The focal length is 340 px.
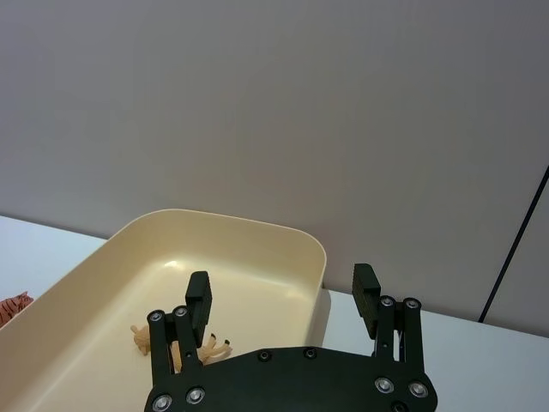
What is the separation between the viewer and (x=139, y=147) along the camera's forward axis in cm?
41.2

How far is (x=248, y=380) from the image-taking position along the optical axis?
10.6 centimetres

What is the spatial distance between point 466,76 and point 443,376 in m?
0.282

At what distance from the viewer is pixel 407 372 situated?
0.352 ft

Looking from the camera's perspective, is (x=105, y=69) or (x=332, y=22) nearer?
(x=332, y=22)

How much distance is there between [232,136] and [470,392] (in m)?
0.350

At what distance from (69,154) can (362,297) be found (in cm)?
44.8

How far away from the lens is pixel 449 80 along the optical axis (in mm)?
281

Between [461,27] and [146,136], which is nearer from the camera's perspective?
[461,27]

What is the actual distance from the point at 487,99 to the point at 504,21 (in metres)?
0.057

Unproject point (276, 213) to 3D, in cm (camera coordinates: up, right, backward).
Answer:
(-0.9, 0.0, -40.4)

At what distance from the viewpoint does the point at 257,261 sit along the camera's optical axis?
429 millimetres

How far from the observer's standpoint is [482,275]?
0.364 m

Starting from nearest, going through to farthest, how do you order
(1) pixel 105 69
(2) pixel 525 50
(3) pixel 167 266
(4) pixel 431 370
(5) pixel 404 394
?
1. (5) pixel 404 394
2. (2) pixel 525 50
3. (4) pixel 431 370
4. (1) pixel 105 69
5. (3) pixel 167 266

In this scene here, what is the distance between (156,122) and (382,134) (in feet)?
0.816

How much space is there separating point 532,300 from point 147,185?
1.546ft

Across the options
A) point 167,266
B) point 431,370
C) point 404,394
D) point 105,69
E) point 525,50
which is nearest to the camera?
point 404,394

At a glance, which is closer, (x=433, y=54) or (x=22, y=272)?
(x=433, y=54)

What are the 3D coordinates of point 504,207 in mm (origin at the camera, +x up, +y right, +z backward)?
(-1, 220, -322)

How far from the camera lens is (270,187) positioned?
387 mm

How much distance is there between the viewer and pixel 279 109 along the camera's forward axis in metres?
0.336

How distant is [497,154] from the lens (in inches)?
11.83

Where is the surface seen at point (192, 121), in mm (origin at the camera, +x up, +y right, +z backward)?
(93, -92, -372)
